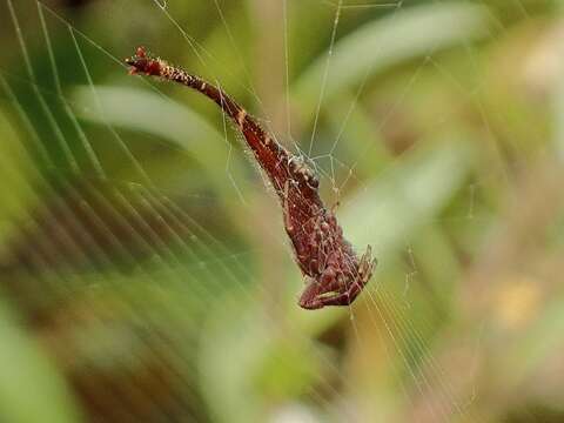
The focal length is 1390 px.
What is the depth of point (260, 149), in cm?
8.0
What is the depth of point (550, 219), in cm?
12.3
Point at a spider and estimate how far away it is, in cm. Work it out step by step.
Location: (293, 195)
Edge pixels: (142, 47), (358, 291)
Apparent span = sqrt((358 - 142)**2 + (291 - 47)**2) = 326 px
Physical span ~ 2.1 cm
Depth = focal length * physical span / apparent span = 1390 * 2.1 / 326 = 9.0 cm
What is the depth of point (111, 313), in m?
0.112
